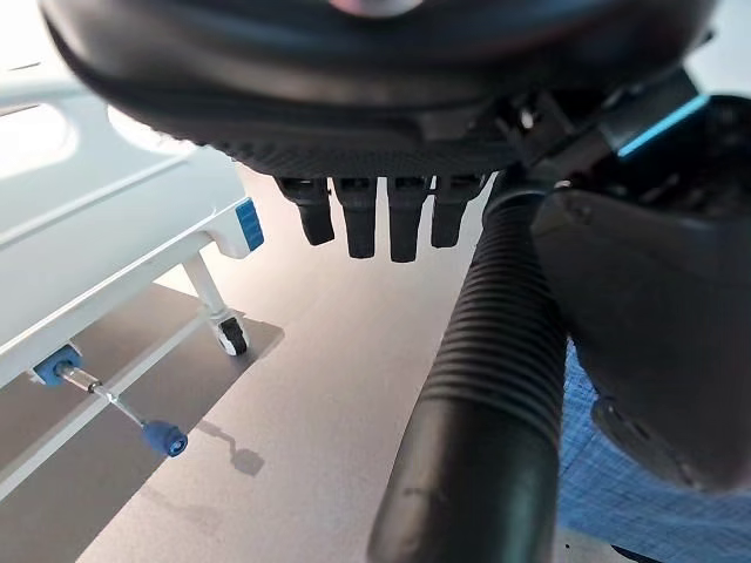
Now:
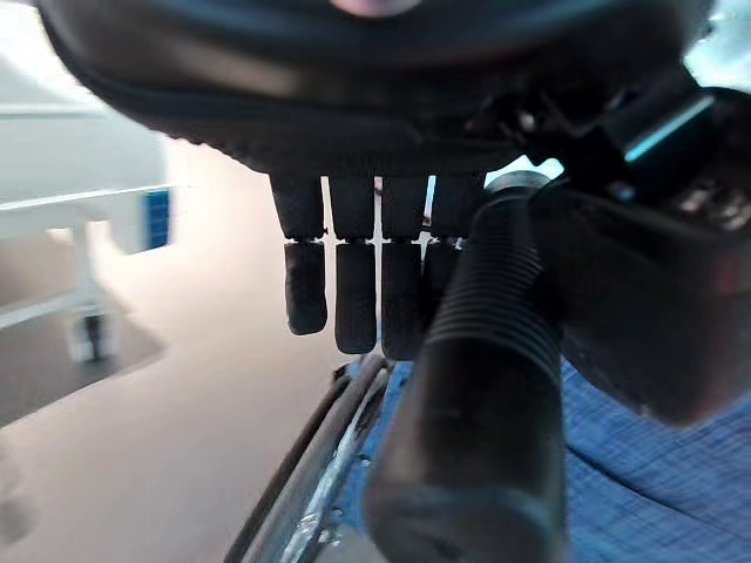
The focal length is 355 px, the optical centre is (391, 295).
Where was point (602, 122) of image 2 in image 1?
on the gripper
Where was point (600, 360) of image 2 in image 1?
on the gripper
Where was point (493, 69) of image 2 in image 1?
on the gripper
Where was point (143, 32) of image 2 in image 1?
on the gripper
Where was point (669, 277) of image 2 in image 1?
on the gripper
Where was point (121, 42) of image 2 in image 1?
on the gripper
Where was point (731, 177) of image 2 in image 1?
on the gripper
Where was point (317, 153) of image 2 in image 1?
on the gripper
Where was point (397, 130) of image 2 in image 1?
on the gripper
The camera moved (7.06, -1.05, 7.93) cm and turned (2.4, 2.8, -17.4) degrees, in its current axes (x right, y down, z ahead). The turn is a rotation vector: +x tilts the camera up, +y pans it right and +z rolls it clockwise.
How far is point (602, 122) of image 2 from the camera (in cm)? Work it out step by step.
Match in image 1: it moves with the camera, so can't triangulate
Depth ≈ 4.7 cm
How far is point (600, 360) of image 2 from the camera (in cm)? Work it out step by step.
Match in image 1: it moves with the camera, so can't triangulate
Depth ≈ 6.1 cm
